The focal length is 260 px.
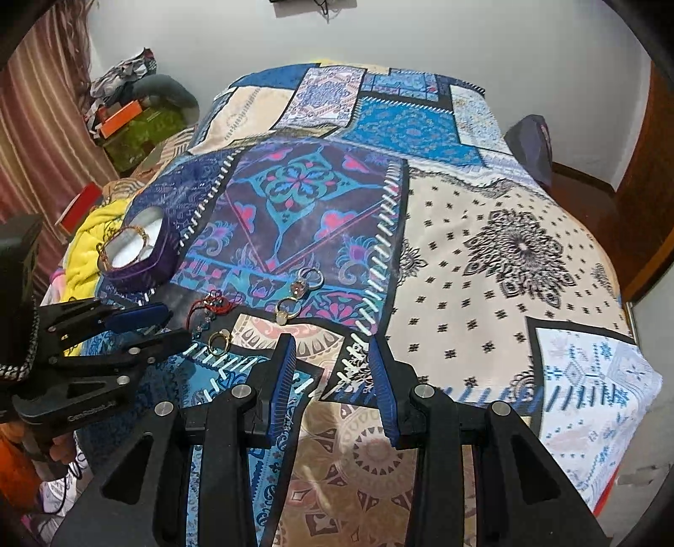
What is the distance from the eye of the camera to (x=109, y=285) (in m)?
0.231

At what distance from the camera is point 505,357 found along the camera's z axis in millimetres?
106

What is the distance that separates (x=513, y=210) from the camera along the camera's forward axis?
0.177m

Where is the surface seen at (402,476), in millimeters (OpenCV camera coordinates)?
(38, 101, 101)

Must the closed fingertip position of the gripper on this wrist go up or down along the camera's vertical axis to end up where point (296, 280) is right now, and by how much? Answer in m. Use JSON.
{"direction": "up", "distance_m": 0.035}

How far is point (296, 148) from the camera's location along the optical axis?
0.929 ft

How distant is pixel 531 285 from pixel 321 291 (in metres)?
0.155

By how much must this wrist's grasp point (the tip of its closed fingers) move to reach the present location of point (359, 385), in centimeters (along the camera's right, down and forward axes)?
(1.7, 2.6, 1.4)

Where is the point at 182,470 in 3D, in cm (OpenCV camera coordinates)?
(-4.1, 5.4, 5.0)

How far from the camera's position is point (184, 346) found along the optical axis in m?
0.160

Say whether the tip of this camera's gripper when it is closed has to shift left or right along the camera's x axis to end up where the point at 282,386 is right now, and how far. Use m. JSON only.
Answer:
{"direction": "left", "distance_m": 0.017}

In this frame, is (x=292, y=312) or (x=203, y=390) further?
(x=292, y=312)

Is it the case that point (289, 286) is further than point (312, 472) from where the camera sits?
Yes

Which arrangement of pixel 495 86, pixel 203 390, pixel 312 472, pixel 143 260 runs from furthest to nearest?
pixel 495 86, pixel 143 260, pixel 203 390, pixel 312 472

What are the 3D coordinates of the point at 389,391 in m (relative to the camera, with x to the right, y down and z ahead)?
(0.020, 0.036, 0.077)

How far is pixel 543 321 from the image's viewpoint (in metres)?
0.112

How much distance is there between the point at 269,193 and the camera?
0.243 meters

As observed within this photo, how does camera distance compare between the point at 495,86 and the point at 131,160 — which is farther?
the point at 131,160

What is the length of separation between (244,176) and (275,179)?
44 mm

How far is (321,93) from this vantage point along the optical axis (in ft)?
1.745

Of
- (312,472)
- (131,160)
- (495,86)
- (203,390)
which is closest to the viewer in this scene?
(312,472)

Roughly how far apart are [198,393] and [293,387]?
0.067 m

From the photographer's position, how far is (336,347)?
17.4 centimetres

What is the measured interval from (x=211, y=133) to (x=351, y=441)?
0.613 m

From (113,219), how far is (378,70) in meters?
0.784

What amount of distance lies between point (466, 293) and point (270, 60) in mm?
1547

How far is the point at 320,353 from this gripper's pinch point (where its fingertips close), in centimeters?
4.5
